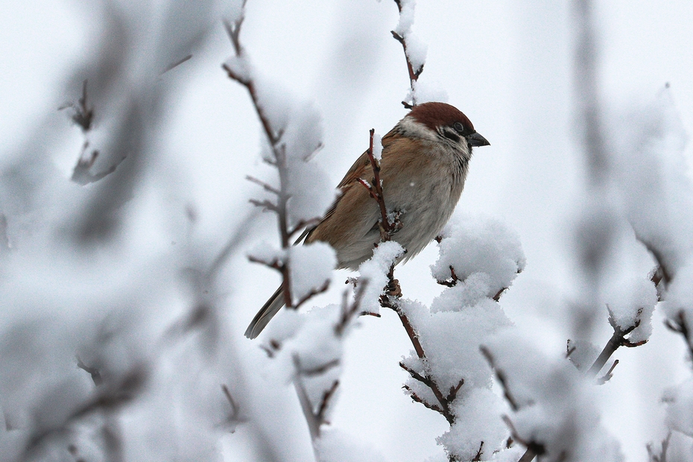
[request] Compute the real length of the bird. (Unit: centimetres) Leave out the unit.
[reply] 14.0
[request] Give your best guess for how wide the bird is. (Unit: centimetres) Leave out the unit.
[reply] 4.9
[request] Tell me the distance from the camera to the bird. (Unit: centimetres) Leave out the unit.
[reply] 45.7
